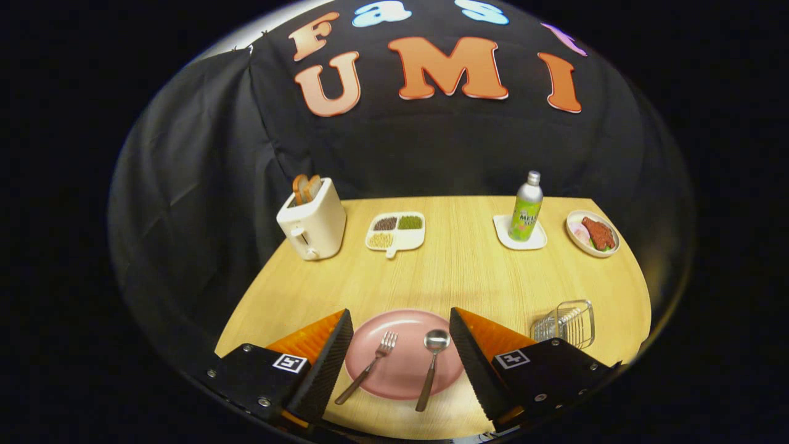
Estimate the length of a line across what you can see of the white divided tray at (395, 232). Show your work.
Real size ~ 16.3 cm
Opposite edges: (367, 234), (425, 234)
Size in the image = 425 - 367 = 58 px
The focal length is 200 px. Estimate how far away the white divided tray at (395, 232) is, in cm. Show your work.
Distance = focal length * real size / size in the image = 200 * 16.3 / 58 = 56.2 cm
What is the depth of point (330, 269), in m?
0.495
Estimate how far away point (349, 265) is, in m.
0.499
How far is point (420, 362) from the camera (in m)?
0.262
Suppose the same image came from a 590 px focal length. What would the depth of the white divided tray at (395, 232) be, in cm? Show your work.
Distance = focal length * real size / size in the image = 590 * 16.3 / 58 = 165.8 cm
